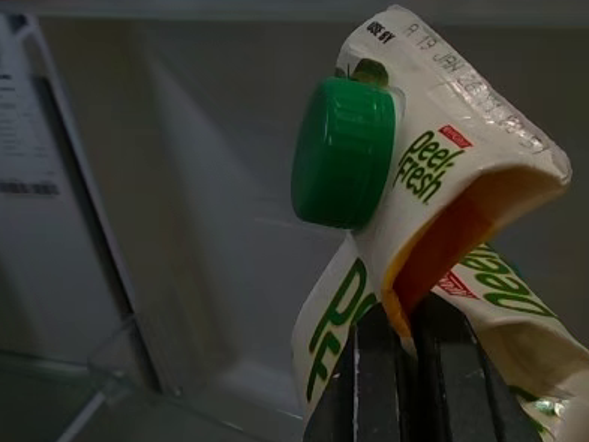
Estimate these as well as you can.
> Let me check the distance from pixel [334, 327] to the green cap at [340, 155]. Answer in cm.
5.0 cm
> In this picture, how far from the camera is the green cap at [340, 155] in cm?
9.5 cm
> How far does pixel [15, 83] sit from pixel [562, 357] in cm?
43.0 cm
